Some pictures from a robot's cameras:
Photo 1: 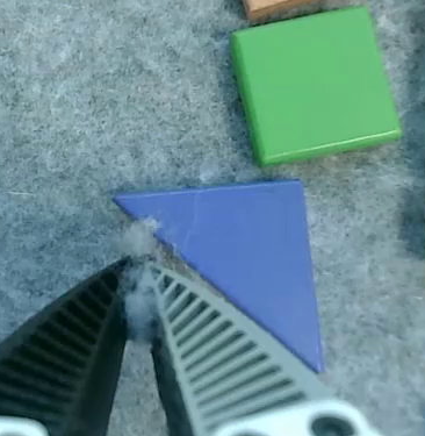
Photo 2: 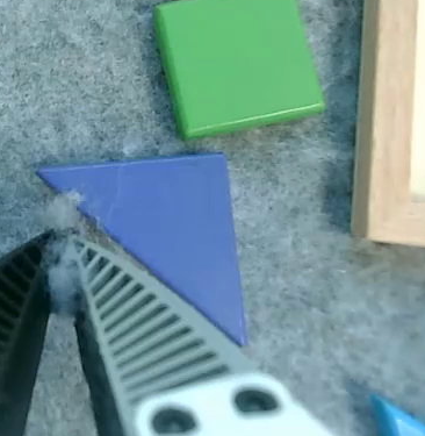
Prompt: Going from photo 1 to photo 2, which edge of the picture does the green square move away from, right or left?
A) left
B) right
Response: B

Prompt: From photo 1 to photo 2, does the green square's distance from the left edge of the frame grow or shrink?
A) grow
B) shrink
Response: B

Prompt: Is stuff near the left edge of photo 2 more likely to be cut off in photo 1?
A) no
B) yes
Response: A

